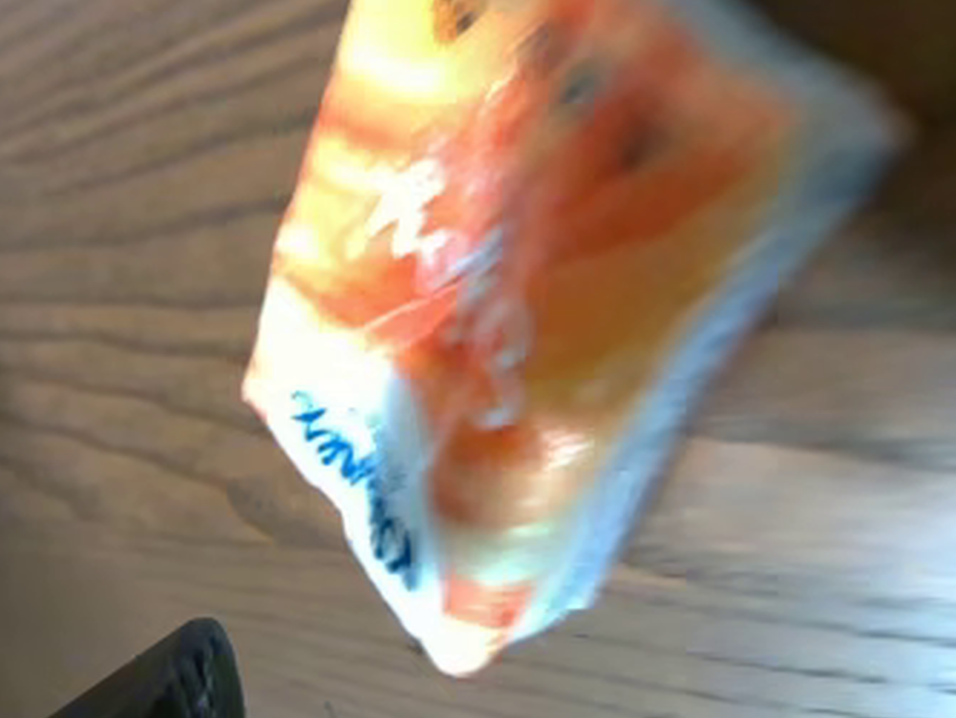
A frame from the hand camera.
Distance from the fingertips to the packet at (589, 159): 5.3 centimetres.
